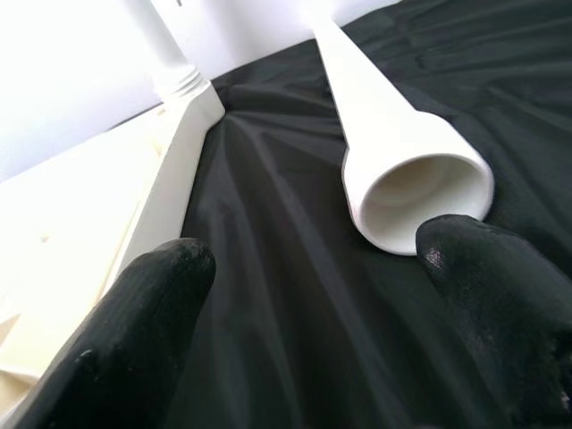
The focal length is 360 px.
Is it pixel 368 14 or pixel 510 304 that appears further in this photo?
pixel 368 14

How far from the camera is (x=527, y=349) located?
61 mm

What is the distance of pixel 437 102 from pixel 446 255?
19.9 centimetres

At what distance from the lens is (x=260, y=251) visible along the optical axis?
20.3cm

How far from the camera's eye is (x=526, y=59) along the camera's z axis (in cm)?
24.4

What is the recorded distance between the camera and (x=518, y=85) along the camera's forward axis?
0.746ft

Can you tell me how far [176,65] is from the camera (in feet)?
1.18

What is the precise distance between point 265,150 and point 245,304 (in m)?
0.14

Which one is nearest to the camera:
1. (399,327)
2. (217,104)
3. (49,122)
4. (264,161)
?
(399,327)

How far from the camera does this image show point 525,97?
8.49 inches

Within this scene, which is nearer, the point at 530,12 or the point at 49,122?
the point at 530,12

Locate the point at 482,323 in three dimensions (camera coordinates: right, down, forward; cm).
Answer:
(4.0, 2.3, 7.4)

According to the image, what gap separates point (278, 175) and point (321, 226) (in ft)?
0.23

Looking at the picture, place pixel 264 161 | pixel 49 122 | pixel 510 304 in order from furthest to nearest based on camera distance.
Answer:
pixel 49 122 → pixel 264 161 → pixel 510 304

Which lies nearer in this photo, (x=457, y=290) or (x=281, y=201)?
(x=457, y=290)

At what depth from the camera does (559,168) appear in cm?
15.7

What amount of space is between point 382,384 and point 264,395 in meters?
0.05

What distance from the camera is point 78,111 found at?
53.3 cm

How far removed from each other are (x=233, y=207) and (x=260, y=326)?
0.351 ft

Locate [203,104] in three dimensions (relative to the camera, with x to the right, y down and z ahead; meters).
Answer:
(-0.083, -0.108, 0.369)

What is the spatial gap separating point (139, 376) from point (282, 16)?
465 mm

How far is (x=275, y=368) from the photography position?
146 millimetres

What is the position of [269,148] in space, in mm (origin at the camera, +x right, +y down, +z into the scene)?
(-12, -49, 288)
